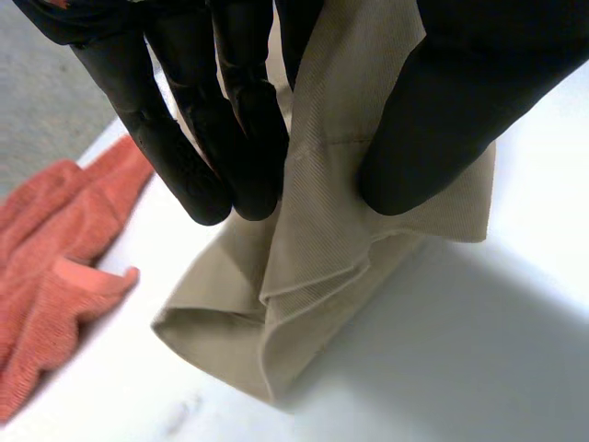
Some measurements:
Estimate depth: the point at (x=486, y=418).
About 13.2 centimetres.
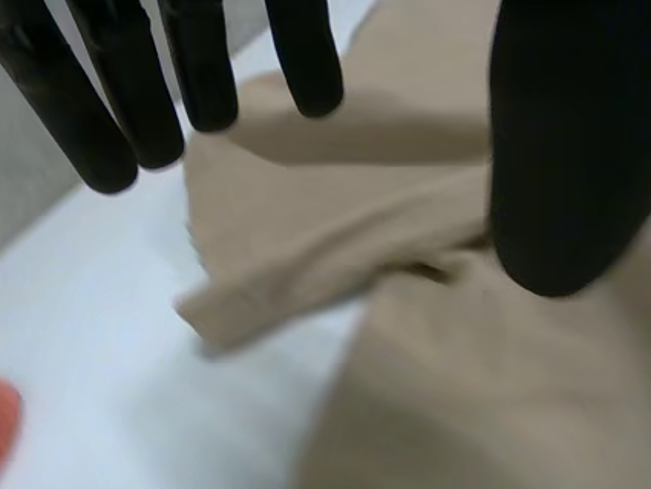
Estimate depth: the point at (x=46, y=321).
About 42.9 centimetres.
